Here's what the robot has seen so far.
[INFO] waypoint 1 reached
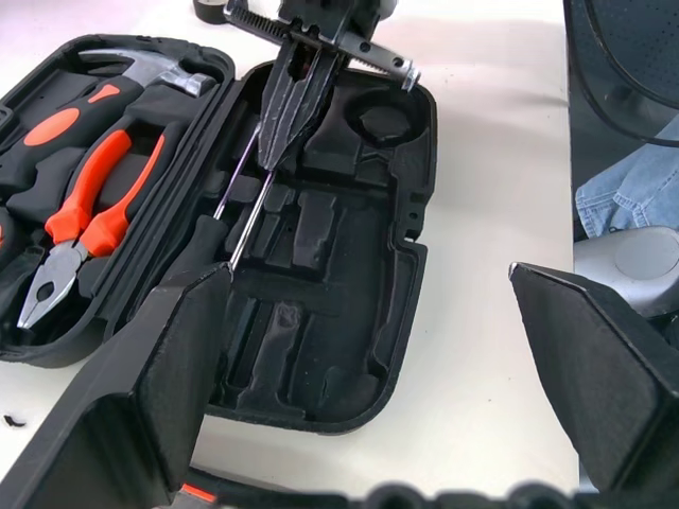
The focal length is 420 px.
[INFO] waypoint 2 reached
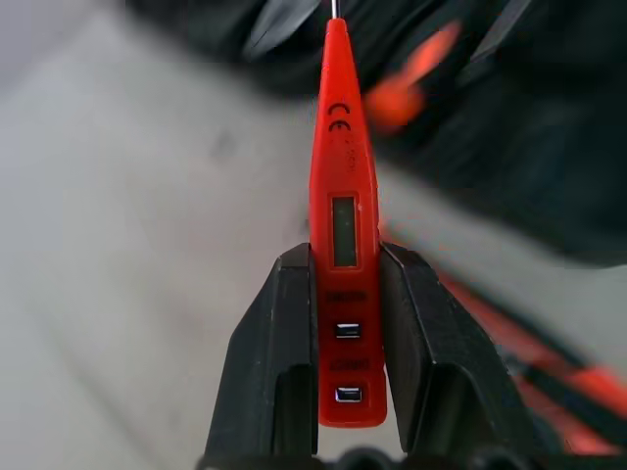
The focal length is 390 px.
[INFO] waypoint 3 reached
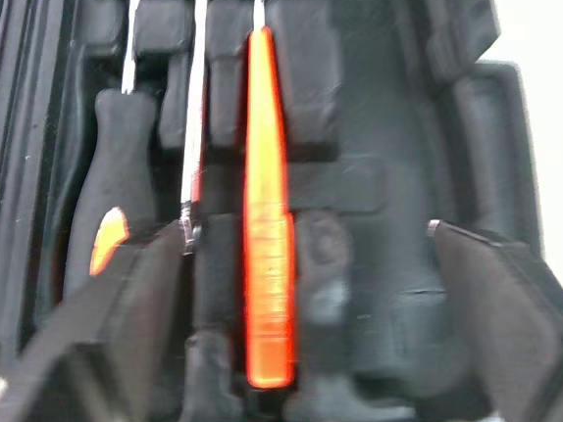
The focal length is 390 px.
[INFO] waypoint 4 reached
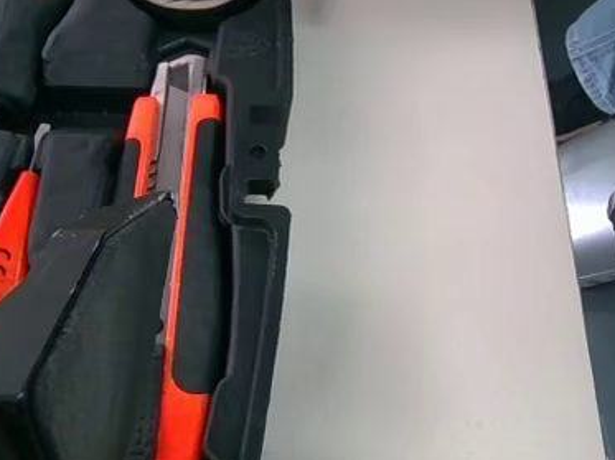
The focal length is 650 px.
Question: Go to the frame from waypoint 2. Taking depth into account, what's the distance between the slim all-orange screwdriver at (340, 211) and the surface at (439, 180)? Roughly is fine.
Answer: 3 inches

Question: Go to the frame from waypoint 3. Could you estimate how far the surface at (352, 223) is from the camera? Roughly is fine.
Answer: 5 inches

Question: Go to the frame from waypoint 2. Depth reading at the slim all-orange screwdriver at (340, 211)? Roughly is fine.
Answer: 3 inches

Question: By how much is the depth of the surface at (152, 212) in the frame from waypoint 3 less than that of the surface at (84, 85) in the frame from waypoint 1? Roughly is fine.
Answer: 7 inches

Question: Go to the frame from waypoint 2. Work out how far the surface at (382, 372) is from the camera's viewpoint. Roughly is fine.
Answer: 3 inches

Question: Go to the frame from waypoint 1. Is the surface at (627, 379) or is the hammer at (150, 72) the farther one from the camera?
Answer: the hammer at (150, 72)

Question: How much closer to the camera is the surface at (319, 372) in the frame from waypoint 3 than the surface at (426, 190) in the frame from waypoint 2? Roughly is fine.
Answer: 2 inches

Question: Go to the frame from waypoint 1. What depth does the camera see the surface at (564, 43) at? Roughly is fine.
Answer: 14 inches

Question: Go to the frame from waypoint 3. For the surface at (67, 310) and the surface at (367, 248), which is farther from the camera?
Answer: the surface at (367, 248)

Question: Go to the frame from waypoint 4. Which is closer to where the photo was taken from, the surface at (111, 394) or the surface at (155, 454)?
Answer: the surface at (111, 394)

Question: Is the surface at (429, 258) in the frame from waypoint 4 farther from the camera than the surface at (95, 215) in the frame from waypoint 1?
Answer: no

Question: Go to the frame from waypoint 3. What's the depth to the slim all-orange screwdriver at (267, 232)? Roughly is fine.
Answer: 4 inches

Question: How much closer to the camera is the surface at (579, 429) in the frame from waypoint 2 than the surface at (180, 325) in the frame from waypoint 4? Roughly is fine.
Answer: 2 inches

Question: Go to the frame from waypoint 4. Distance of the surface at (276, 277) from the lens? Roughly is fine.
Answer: 7 inches

